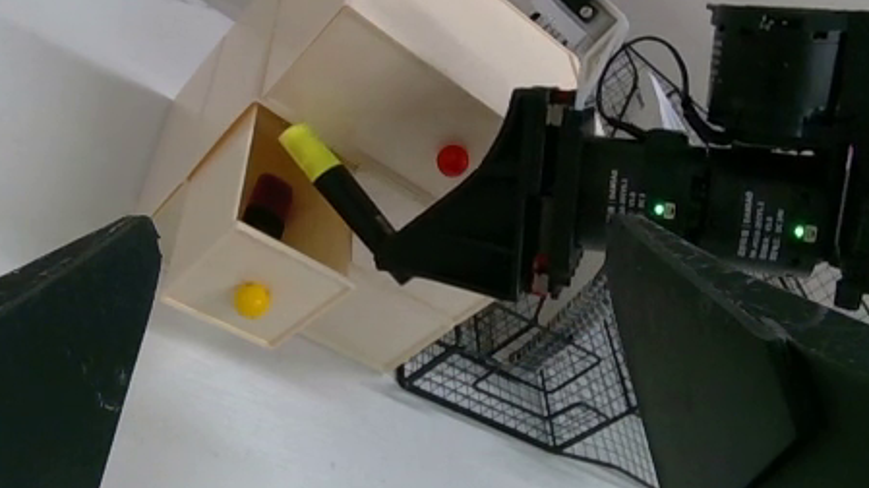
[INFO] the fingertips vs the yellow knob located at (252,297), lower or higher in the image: higher
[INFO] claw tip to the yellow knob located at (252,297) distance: 25 centimetres
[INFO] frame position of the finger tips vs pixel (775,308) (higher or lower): higher
